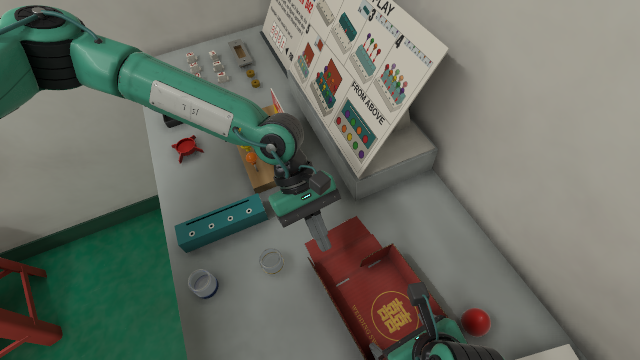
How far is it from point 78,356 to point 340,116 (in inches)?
58.49

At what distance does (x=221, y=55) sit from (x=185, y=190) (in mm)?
547

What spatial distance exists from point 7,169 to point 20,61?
1132 millimetres

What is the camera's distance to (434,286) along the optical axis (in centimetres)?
64.4

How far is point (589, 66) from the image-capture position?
1.279 feet

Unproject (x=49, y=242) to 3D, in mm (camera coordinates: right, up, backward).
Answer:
(-1315, -304, -1609)

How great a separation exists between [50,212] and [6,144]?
0.419 meters

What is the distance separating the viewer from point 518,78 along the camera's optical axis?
1.598ft

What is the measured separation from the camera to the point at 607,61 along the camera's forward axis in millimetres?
370

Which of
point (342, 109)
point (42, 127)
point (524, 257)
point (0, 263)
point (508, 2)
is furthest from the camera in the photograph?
point (0, 263)

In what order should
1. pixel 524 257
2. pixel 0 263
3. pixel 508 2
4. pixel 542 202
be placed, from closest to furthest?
pixel 508 2 < pixel 542 202 < pixel 524 257 < pixel 0 263

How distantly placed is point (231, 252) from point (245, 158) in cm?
23.9

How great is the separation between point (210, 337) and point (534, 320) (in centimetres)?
59.4

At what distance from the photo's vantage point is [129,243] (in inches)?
64.57

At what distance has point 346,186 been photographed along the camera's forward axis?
2.591ft

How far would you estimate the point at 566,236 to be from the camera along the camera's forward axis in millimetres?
512

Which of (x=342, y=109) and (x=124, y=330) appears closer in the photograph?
(x=342, y=109)

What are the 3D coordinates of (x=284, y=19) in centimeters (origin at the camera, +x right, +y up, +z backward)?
(-11.2, 50.8, -104.7)

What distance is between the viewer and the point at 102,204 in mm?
1578

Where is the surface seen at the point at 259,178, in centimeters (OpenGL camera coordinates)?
(-14.4, 0.4, -78.8)

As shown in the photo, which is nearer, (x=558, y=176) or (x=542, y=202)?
(x=558, y=176)

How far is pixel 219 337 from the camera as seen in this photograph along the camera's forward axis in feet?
2.025

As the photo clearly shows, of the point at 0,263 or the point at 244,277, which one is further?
the point at 0,263
